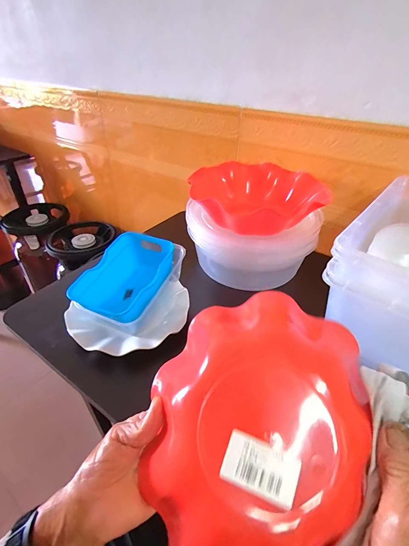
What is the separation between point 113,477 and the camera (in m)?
0.242

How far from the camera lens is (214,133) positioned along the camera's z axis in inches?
25.16

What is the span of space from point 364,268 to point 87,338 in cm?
36.5

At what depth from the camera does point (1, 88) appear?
106.8 centimetres

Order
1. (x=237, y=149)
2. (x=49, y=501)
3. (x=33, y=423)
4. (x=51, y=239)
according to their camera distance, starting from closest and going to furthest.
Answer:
(x=49, y=501)
(x=237, y=149)
(x=51, y=239)
(x=33, y=423)

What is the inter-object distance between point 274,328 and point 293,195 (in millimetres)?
356

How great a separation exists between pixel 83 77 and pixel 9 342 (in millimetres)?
1242

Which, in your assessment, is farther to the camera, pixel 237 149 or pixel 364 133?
pixel 237 149

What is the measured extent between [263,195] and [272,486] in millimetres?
476

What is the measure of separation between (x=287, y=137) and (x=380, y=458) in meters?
0.522

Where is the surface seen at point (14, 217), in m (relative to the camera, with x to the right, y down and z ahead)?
(-0.728, -0.213, 1.091)

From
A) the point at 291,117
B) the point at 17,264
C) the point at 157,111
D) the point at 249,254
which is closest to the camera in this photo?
the point at 249,254

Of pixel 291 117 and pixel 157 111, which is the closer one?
pixel 291 117

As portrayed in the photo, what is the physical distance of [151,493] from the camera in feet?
0.809

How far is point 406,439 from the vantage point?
20.2 centimetres

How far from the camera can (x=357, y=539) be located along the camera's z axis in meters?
0.193

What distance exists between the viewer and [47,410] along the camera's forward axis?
1.447m

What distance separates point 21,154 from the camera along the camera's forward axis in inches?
44.81

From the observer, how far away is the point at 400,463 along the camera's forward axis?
19.6 centimetres

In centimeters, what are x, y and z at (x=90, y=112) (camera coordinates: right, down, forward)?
(-34.4, -48.5, 86.5)

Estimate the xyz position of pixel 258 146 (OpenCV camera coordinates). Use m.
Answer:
(0.112, -0.262, 0.590)

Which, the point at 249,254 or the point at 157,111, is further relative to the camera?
the point at 157,111

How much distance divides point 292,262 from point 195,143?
0.389m
